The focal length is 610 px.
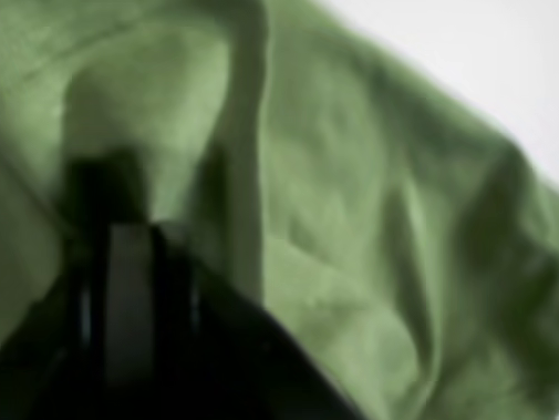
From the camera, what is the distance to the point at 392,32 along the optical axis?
0.286m

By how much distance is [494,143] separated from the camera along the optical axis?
0.253 metres

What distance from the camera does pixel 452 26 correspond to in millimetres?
297

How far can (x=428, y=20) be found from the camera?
292 mm
